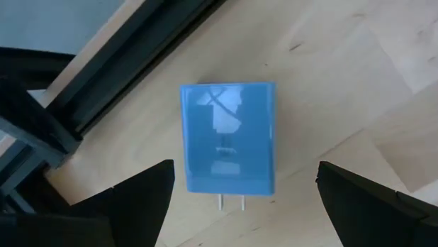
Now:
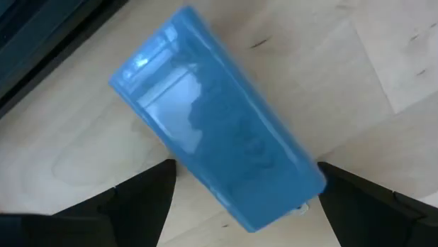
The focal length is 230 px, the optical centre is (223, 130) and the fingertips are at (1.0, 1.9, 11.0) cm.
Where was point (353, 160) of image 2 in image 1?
[379, 138]
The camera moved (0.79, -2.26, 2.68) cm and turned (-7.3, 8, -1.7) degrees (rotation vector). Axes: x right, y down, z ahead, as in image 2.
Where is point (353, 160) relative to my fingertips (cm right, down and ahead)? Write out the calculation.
In image 1: (379, 138)
Lens distortion: small
With the camera's turn undone = (379, 138) rotated by (7.3, -8, 1.7) degrees = (336, 113)
Parallax in y = 113 - 160 = -47 px
Pixels from centre = 113 - 130 = -17 px
Depth = (focal length * move down - pixels from centre * move ahead) / parallax = (230 * (-2.26) - (-17) * 2.68) / (-47) = (-519.8 - (-45.56)) / (-47) = -474.24 / (-47) = 10.1 cm
Right of the camera = (x - centre x) * depth / focal length = (353 - 223) * 10.1 / 230 = 5.7 cm
Down from the camera = (y - centre y) * depth / focal length = (160 - 130) * 10.1 / 230 = 1.3 cm
From the fingertips = (right, down, depth) - fingertips = (5.7, 1.3, 10.1) - (1.0, 1.9, 11.0) = (4.7, -0.6, -0.9) cm
Between the fingers? maybe
